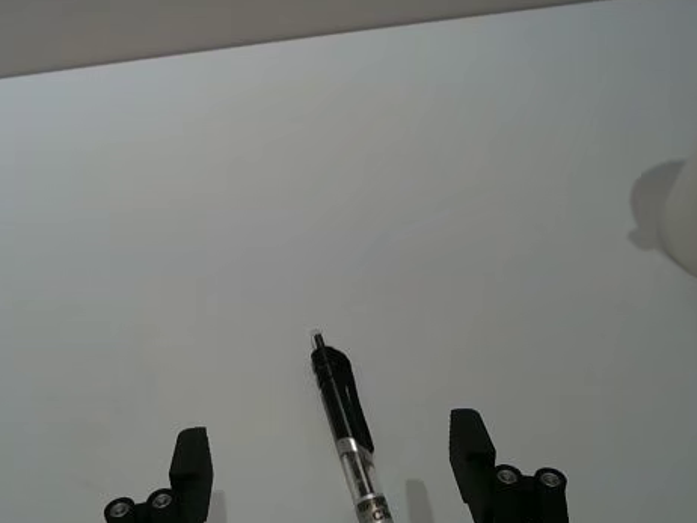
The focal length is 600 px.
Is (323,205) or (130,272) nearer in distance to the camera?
(130,272)

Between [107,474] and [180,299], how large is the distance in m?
0.09

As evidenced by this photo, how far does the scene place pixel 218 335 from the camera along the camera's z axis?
284 millimetres

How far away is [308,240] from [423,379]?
0.09 meters

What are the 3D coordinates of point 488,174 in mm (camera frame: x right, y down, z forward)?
(81, -51, 353)

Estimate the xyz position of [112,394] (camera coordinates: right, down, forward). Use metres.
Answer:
(-0.107, 0.060, 0.263)

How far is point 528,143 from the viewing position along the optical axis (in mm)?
370

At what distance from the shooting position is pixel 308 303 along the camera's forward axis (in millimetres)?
298

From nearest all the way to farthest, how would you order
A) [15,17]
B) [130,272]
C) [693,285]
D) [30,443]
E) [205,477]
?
1. [205,477]
2. [30,443]
3. [130,272]
4. [693,285]
5. [15,17]

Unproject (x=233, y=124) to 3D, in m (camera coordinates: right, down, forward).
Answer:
(-0.071, -0.084, 0.357)

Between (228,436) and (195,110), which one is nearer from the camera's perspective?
(228,436)

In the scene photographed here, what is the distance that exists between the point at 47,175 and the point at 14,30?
4.28 inches

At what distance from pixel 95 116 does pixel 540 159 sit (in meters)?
0.27

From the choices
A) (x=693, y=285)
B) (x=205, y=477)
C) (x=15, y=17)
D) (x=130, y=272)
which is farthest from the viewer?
(x=15, y=17)

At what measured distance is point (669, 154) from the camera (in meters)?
0.37

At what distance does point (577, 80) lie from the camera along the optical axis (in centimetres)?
40.8

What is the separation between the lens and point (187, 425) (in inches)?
10.30

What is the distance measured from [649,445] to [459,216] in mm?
142

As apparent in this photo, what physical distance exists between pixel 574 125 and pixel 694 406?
18.1cm

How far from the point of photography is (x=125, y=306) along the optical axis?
0.28 metres

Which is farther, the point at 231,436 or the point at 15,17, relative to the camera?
the point at 15,17

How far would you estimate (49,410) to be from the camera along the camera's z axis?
0.26 meters

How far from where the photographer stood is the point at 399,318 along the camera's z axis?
298 millimetres
